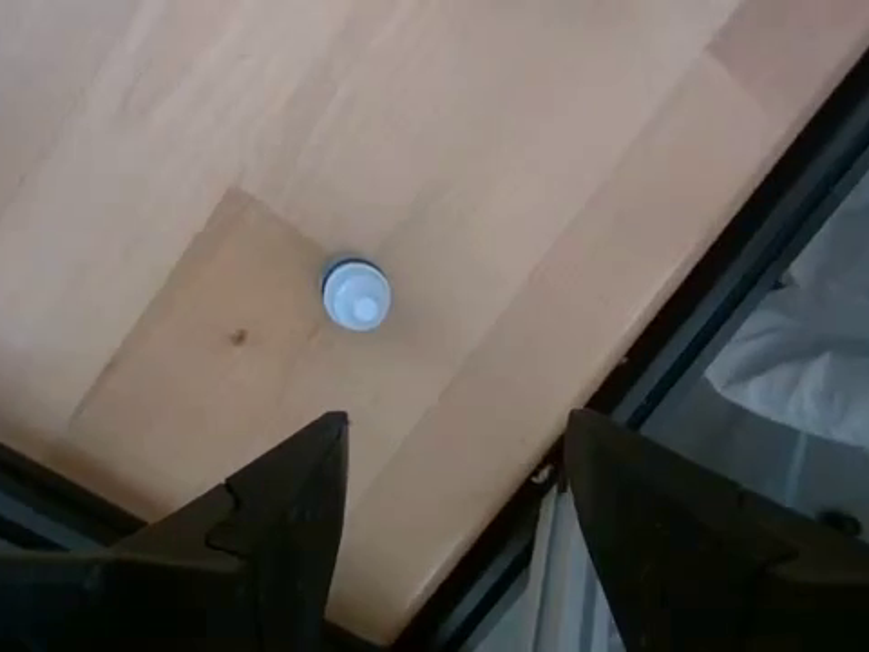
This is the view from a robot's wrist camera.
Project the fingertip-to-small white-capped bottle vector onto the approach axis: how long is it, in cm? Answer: about 5.2 cm
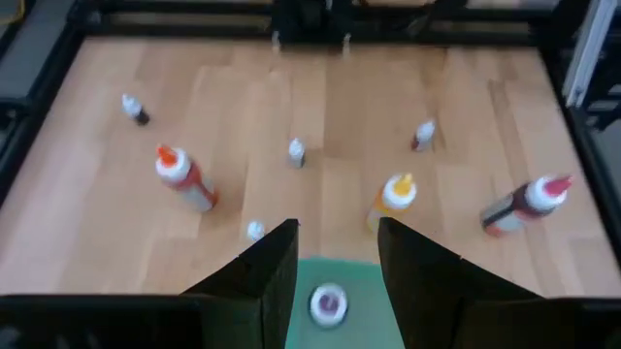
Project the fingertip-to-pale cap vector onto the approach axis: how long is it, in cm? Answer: about 14.8 cm
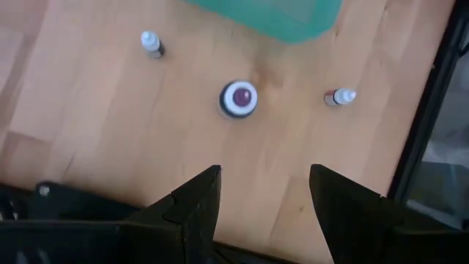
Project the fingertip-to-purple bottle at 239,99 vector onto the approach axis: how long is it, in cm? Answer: about 15.4 cm
